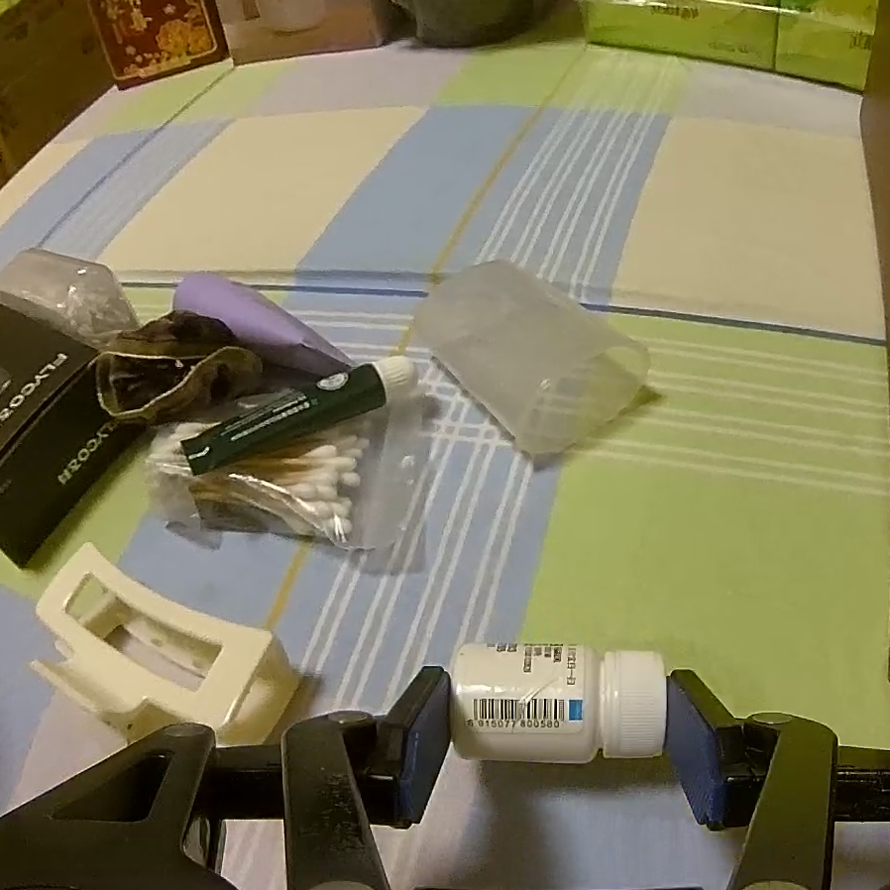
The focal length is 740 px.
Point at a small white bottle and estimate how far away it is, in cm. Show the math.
Pixel: (522, 701)
Endpoints: (558, 644), (558, 762)
Apparent span = 762 - 644 = 118 px
True span ≈ 2.4 cm
Depth = focal length × true span / apparent span = 740 × 2.4 / 118 = 15.1 cm
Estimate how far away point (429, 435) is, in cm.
25.7
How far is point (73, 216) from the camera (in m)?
0.382
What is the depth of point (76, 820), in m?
0.061
